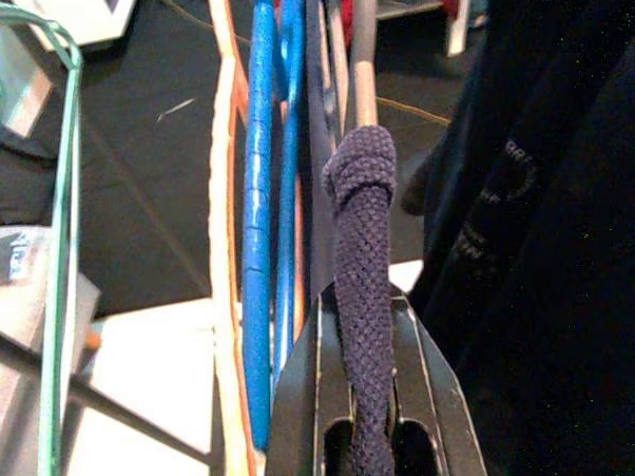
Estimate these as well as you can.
**Question:** Estimate the true distance between the surface at (423, 365) and the surface at (465, 461). Measure in cm.
**Answer:** 1.6 cm

**Question:** Give the depth of the surface at (289, 263) relative to the camera. Measure in cm.
**Answer:** 14.4 cm

**Question:** How do the surface at (288, 263) and the surface at (423, 365) compare, which is closer to the camera?
**Answer:** the surface at (423, 365)

**Question:** Please compare the surface at (256, 391) and the surface at (465, 461) and say which is nearer to the camera.
**Answer:** the surface at (465, 461)

**Question:** depth from camera for the surface at (371, 381)
Measure in cm.
**Answer:** 6.8 cm

